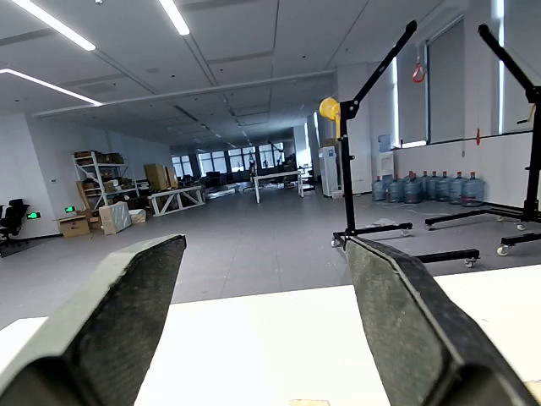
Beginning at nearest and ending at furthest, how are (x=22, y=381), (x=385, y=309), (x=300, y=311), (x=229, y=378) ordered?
(x=22, y=381) < (x=385, y=309) < (x=229, y=378) < (x=300, y=311)

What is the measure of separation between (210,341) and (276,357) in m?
0.102

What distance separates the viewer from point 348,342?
31.5 centimetres

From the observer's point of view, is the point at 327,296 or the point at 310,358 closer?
the point at 310,358

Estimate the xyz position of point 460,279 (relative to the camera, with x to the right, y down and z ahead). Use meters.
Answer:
(0.307, 0.094, 0.416)

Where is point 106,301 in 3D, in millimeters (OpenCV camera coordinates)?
(-35, 17, 56)

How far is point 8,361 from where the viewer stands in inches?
14.42

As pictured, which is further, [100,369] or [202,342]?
[202,342]

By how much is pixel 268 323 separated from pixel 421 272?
1.126ft

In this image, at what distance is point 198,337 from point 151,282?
337mm

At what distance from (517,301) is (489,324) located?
75 millimetres

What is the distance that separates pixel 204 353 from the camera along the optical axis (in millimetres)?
333

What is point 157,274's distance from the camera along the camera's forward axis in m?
0.076

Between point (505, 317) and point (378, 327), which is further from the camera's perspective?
point (505, 317)

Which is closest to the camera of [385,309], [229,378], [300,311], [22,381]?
[22,381]

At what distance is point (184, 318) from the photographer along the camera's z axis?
421 millimetres

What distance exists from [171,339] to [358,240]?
14.62 inches

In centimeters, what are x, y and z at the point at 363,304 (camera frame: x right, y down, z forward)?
(3.0, 2.7, 8.3)

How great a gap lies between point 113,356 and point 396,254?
74 mm

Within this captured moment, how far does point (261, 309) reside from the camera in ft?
1.349

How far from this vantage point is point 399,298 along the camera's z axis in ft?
0.206

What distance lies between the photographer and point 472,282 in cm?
40.5

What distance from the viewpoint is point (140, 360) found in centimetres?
6.7
